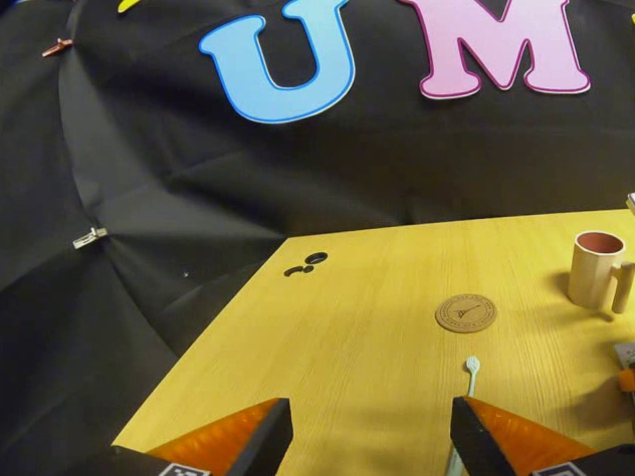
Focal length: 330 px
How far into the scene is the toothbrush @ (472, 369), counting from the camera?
Estimated at 12.4 inches.
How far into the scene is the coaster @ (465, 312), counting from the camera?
Estimated at 16.5 inches.
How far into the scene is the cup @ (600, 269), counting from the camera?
Estimated at 11.8 inches.
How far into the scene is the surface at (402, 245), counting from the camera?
Estimated at 26.0 inches.
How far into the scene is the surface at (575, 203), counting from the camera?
Estimated at 21.3 inches.
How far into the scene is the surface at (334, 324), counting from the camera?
Estimated at 19.0 inches.
